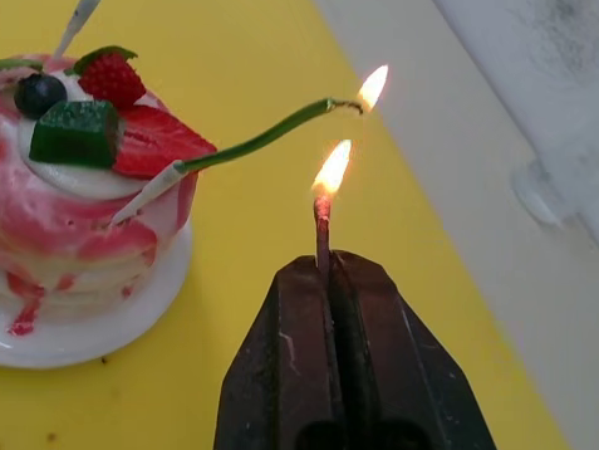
The range from the camera to pixel column 448, row 399 is 6.5 cm.
Comparing pixel column 167, row 209 and pixel column 564, row 194, the smaller distance from the camera belongs to pixel column 167, row 209.
Between pixel column 119, row 113 and pixel column 467, row 92, the distance is 45.5 cm.
Depth-wise, of pixel column 467, row 92 and pixel column 101, row 54, the nearer is pixel column 101, row 54.
Of pixel column 119, row 113 and pixel column 470, row 292, the lower depth value goes to pixel column 119, row 113.
